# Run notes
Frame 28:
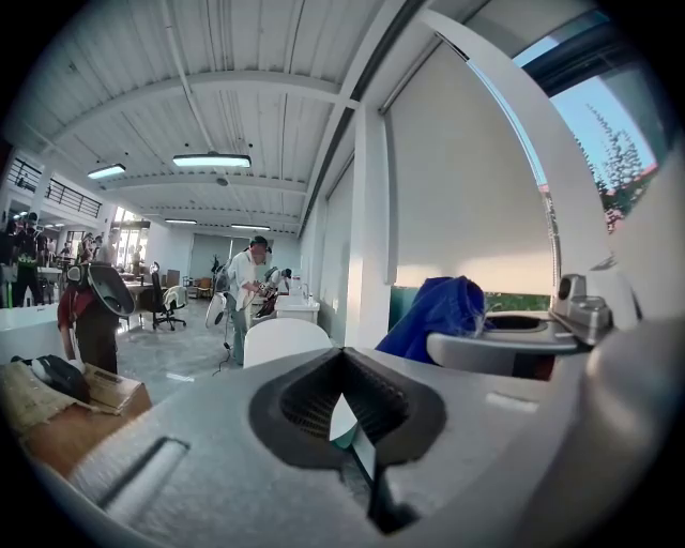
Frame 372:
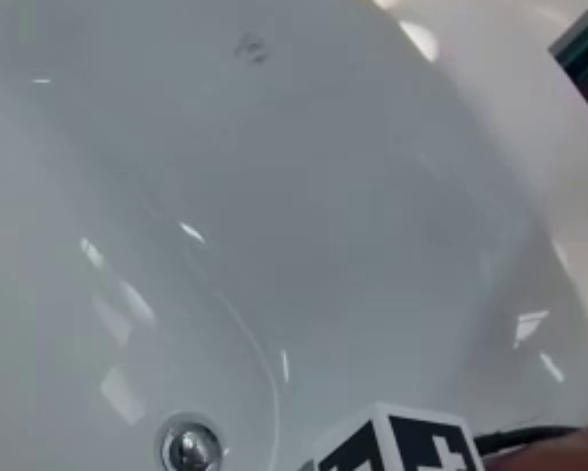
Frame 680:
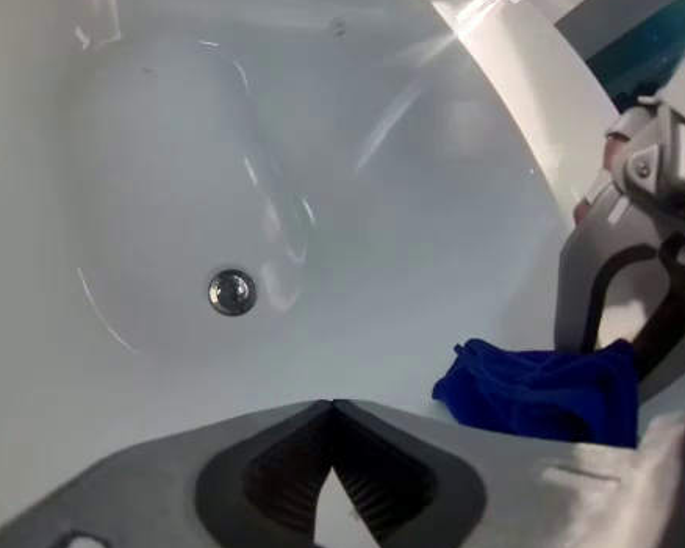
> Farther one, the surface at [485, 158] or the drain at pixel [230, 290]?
the drain at pixel [230, 290]
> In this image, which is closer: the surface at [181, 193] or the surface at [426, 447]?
the surface at [426, 447]
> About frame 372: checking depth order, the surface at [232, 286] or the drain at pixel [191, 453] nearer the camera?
the drain at pixel [191, 453]
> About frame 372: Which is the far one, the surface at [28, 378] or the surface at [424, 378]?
the surface at [424, 378]
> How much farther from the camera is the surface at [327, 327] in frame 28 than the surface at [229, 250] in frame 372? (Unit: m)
1.57 m
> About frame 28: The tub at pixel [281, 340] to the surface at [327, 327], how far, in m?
around 0.81 m
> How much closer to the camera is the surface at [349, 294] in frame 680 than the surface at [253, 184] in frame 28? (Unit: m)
2.22 m
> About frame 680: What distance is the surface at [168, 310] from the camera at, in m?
around 0.29 m
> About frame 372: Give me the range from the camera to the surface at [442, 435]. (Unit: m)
around 0.16 m
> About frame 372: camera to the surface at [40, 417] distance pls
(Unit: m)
around 0.23 m
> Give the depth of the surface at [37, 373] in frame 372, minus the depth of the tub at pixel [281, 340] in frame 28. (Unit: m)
-1.00 m
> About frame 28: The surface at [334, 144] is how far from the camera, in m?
around 1.77 m
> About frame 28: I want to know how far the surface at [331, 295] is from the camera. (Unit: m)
around 2.03 m
